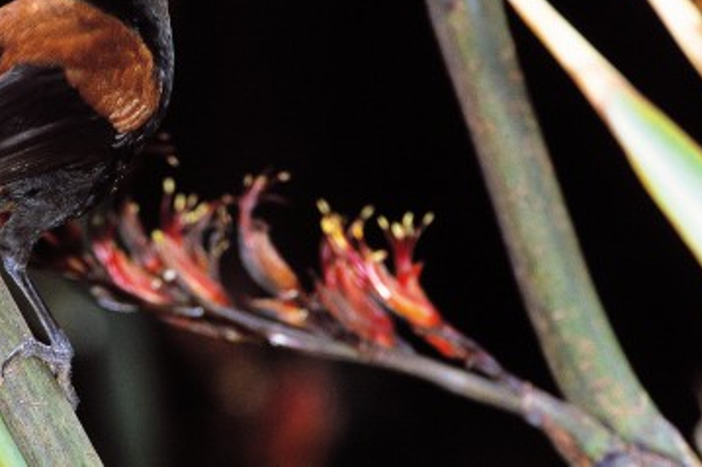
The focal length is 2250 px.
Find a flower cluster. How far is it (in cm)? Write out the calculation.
Position in the image: (268, 280)
Edge pixels: (49, 241), (495, 366)
Span in the image = √((495 − 49)² + (366 − 241)²) = 463 px
Actual span ≈ 20.0 cm
Depth = focal length × actual span ÷ span in the image = 2250 × 20.0 ÷ 463 = 97.2 cm
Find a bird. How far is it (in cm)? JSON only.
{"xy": [30, 96], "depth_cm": 87.5}
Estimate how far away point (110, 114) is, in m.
0.886
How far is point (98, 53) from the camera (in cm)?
90.2
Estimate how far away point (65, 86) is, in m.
0.887
